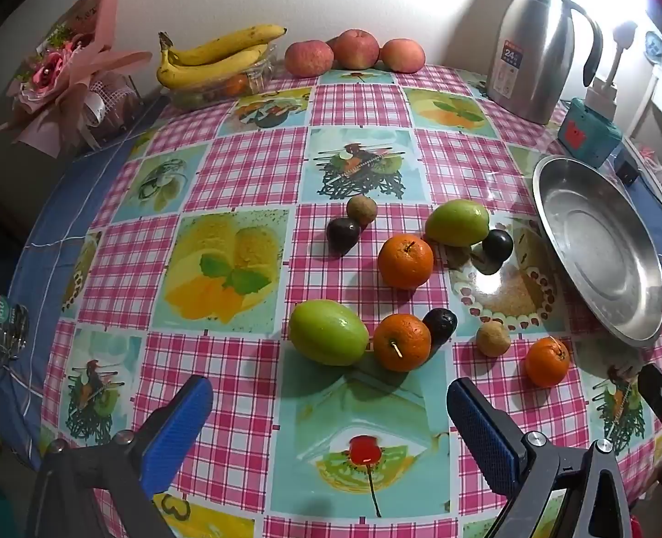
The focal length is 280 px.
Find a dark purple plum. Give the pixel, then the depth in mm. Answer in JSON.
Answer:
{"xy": [440, 326], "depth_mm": 168}

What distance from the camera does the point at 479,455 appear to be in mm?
71

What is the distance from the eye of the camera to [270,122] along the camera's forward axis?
1.032 feet

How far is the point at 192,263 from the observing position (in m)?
0.228

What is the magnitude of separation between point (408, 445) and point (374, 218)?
167 mm

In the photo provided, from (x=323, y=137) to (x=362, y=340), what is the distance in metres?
0.231

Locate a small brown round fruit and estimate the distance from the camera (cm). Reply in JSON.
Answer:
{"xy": [492, 338], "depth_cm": 16.0}

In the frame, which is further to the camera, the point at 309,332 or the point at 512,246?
the point at 512,246

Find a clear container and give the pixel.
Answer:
(260, 76)

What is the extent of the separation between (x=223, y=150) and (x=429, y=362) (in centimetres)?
31.0

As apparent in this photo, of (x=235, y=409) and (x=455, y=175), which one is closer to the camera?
(x=235, y=409)

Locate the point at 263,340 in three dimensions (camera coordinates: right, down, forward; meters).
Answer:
(-0.048, 0.050, 0.191)

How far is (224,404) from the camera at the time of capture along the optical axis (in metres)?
0.169

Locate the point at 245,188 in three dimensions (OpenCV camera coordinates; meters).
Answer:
(-0.084, -0.081, 0.264)

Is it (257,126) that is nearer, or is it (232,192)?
(232,192)

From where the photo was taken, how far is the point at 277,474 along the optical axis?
0.459ft

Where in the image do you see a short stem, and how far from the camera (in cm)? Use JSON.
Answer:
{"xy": [397, 350], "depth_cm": 15.5}

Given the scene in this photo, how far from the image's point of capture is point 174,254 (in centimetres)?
23.5

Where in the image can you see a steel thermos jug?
(536, 48)

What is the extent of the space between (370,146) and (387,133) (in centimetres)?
3.4

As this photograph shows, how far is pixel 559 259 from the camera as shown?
173 millimetres

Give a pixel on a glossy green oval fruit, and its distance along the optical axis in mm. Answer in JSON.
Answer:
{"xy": [328, 332], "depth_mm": 158}

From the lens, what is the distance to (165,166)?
30.2cm
